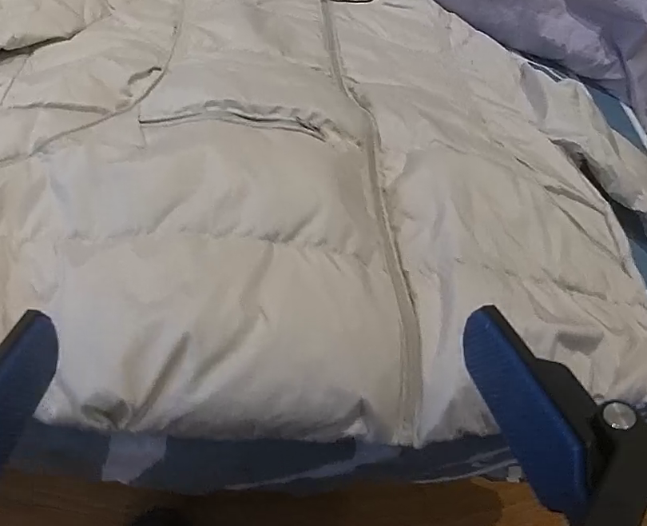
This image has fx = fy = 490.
Prompt: Who is nearer to the camera, the spot at pixel x=426, y=145 or the spot at pixel x=633, y=60?
A. the spot at pixel x=633, y=60
B. the spot at pixel x=426, y=145
Response: B.

Prompt: closer to camera: the spot at pixel x=347, y=211 or the spot at pixel x=51, y=261?
A. the spot at pixel x=347, y=211
B. the spot at pixel x=51, y=261
Response: B.

Prompt: Can you estimate how far the spot at pixel x=482, y=122 is from the spot at pixel x=352, y=255?
A. 0.905 meters
B. 1.717 meters
C. 0.251 meters
D. 0.477 meters
Response: C.

Prompt: which of the spot at pixel x=482, y=122 and the spot at pixel x=352, y=255 does the camera see from farther away
A. the spot at pixel x=482, y=122
B. the spot at pixel x=352, y=255
Response: A.

Prompt: does the camera sit more than 0.25 meters from the spot at pixel x=391, y=37
A. Yes
B. No
Response: A.

